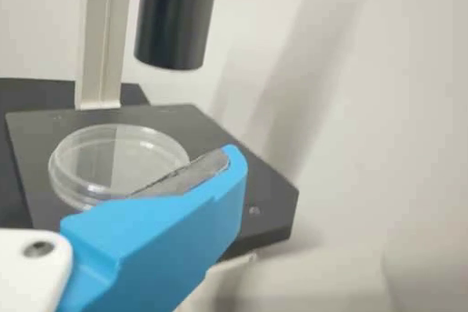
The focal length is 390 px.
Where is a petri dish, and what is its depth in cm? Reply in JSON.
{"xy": [102, 163], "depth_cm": 25.8}
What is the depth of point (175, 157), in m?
0.271
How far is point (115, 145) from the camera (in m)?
0.278
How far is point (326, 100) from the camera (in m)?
0.357
